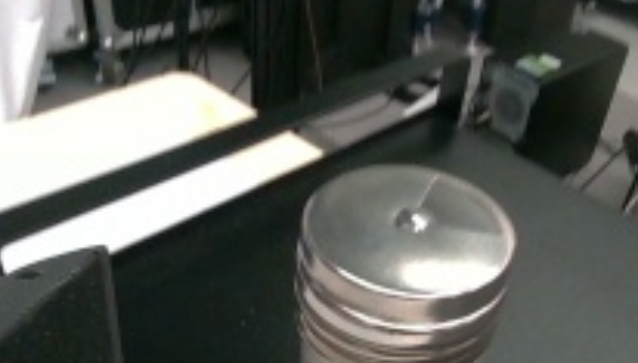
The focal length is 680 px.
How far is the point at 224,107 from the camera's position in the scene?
650 mm

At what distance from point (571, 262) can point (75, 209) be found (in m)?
0.169

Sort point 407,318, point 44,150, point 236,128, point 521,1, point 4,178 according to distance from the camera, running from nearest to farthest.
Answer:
point 407,318, point 236,128, point 4,178, point 44,150, point 521,1

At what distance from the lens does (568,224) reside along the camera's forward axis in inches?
10.19

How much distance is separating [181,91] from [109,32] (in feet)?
4.655

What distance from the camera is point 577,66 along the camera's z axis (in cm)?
151.8

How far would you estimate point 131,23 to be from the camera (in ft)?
6.648

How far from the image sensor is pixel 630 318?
217 millimetres

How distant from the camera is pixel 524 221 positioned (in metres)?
0.259

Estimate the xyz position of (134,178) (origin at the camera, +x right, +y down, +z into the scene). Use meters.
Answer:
(-0.055, 0.000, 0.208)

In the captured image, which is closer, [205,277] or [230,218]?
[205,277]

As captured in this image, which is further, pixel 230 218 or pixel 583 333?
pixel 230 218

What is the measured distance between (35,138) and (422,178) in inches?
19.95

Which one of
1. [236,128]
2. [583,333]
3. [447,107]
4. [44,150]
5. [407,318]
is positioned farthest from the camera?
[44,150]

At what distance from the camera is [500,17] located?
2.316m

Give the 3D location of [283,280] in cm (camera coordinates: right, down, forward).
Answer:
(-1.1, 3.3, 22.5)

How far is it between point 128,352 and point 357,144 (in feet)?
0.449

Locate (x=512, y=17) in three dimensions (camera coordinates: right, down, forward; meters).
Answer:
(0.661, -0.555, 2.283)

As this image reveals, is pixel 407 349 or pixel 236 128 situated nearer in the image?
pixel 407 349

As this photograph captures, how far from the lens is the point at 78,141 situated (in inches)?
22.56

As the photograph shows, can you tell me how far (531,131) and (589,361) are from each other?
1380 millimetres

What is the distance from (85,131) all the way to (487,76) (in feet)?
3.695

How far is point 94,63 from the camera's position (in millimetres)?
2027
